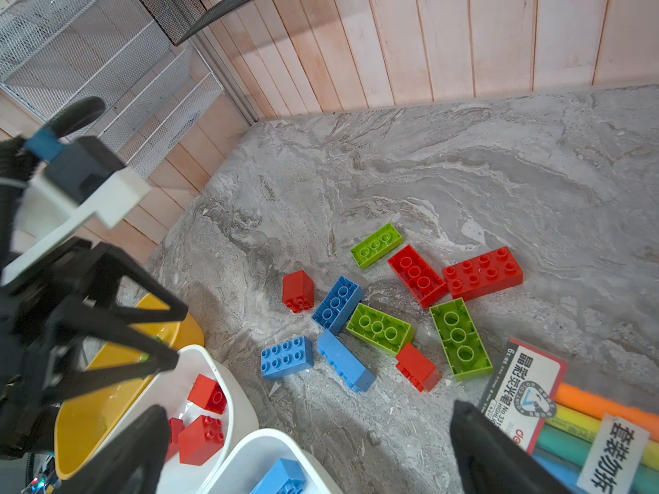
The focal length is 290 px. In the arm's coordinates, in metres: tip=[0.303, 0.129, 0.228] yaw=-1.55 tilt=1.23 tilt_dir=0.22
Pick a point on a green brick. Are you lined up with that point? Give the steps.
Green brick: pixel (469, 361)
Going straight down, the gripper lands at: (433, 477)
Offset right in the image ≈ 0.056 m
Offset up in the image ≈ 0.072 m
Image right, in the arm's axes = (cos(yaw), sin(yaw)) = (cos(-1.55), sin(-1.55)) = (0.021, -1.000)
Image up, in the arm's axes = (-sin(yaw), cos(yaw)) = (1.000, 0.021)
Move = offset right × image right + offset up × image up = 0.056 × (0.021, -1.000) + 0.072 × (1.000, 0.021) = (0.073, -0.054) m
Target = tip + move = (0.303, 0.129) + (0.073, -0.054) = (0.376, 0.075) m
Distance to move = √(0.073² + (-0.054)²) = 0.091 m
Lined up (within 0.02 m)? 0.091 ≥ 0.02, so no
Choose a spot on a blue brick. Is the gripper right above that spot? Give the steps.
Blue brick: pixel (351, 370)
Going straight down, the gripper lands at: (433, 477)
Offset right in the image ≈ -0.050 m
Offset up in the image ≈ 0.082 m
Image right, in the arm's axes = (cos(yaw), sin(yaw)) = (cos(-1.55), sin(-1.55)) = (0.021, -1.000)
Image up, in the arm's axes = (-sin(yaw), cos(yaw)) = (1.000, 0.021)
Move = offset right × image right + offset up × image up = -0.050 × (0.021, -1.000) + 0.082 × (1.000, 0.021) = (0.081, 0.052) m
Target = tip + move = (0.303, 0.129) + (0.081, 0.052) = (0.384, 0.181) m
Distance to move = √(0.081² + 0.052²) = 0.096 m
Lined up (within 0.02 m)? 0.096 ≥ 0.02, so no
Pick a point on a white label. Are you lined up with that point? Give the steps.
White label: pixel (619, 444)
Going straight down, the gripper lands at: (433, 477)
Offset right in the image ≈ 0.122 m
Offset up in the image ≈ 0.009 m
Image right, in the arm's axes = (cos(yaw), sin(yaw)) = (cos(-1.55), sin(-1.55)) = (0.021, -1.000)
Image up, in the arm's axes = (-sin(yaw), cos(yaw)) = (1.000, 0.021)
Move = offset right × image right + offset up × image up = 0.122 × (0.021, -1.000) + 0.009 × (1.000, 0.021) = (0.012, -0.122) m
Target = tip + move = (0.303, 0.129) + (0.012, -0.122) = (0.315, 0.007) m
Distance to move = √(0.012² + (-0.122)²) = 0.123 m
Lined up (within 0.02 m)? 0.123 ≥ 0.02, so no
